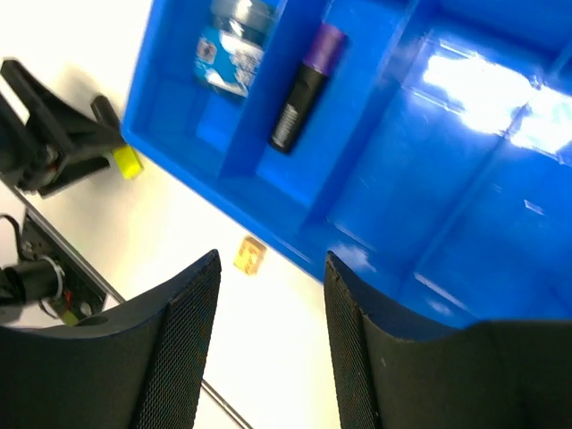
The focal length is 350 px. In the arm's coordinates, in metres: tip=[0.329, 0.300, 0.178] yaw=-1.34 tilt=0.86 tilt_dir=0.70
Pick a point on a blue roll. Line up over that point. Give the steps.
Blue roll: at (231, 43)
Spot straight below the gripper: (369, 216)
Error right in the picture ≈ -0.086 m
Error up in the picture ≈ 0.127 m
Picture right, in the arm's axes = (cos(yaw), sin(yaw)) = (cos(-1.34), sin(-1.34)) = (0.229, -0.973)
Picture up, in the arm's axes = (-sin(yaw), cos(yaw)) = (0.973, 0.229)
Move = error right · picture right + error up · picture up = -0.086 · (0.229, -0.973) + 0.127 · (0.973, 0.229) = (0.104, 0.113) m
Target = tip + move = (0.329, 0.300) + (0.104, 0.113) = (0.433, 0.413) m
Length of the move = √(0.104² + 0.113²) = 0.154 m
Lined up before moving (within 0.02 m)? 0.154 ≥ 0.02, so no
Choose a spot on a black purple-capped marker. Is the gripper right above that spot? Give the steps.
Black purple-capped marker: at (302, 94)
Spot straight below the gripper: (369, 216)
Error right in the picture ≈ -0.052 m
Error up in the picture ≈ 0.097 m
Picture right, in the arm's axes = (cos(yaw), sin(yaw)) = (cos(-1.34), sin(-1.34)) = (0.229, -0.973)
Picture up, in the arm's axes = (-sin(yaw), cos(yaw)) = (0.973, 0.229)
Move = error right · picture right + error up · picture up = -0.052 · (0.229, -0.973) + 0.097 · (0.973, 0.229) = (0.082, 0.073) m
Target = tip + move = (0.329, 0.300) + (0.082, 0.073) = (0.411, 0.373) m
Length of the move = √(0.082² + 0.073²) = 0.110 m
Lined up (within 0.02 m)? 0.110 ≥ 0.02, so no
